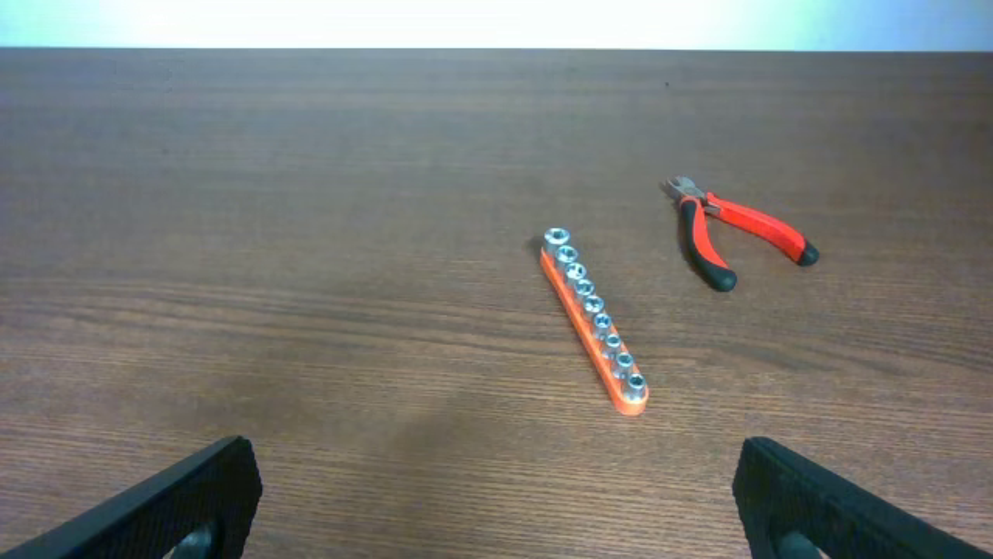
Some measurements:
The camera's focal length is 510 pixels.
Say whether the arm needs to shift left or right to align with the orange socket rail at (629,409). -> right
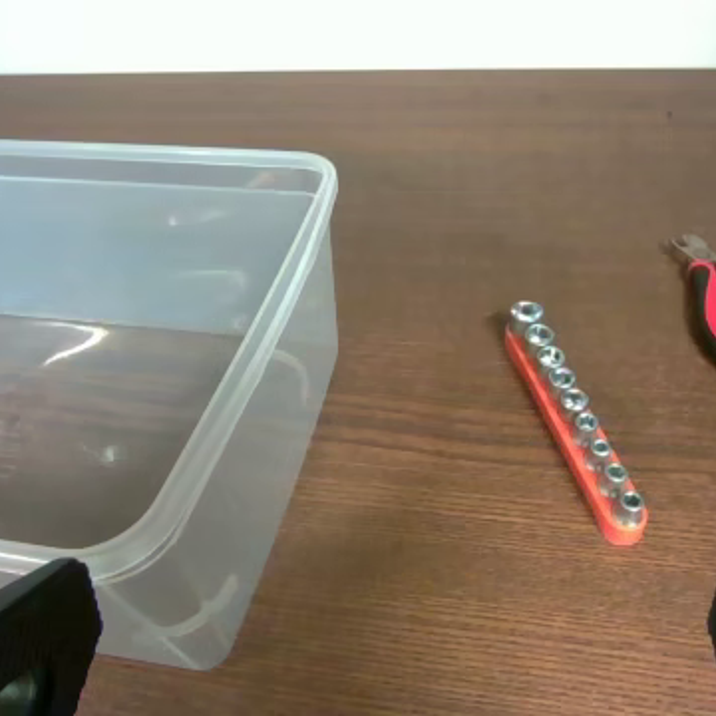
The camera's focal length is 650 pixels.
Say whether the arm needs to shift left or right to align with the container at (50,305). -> left
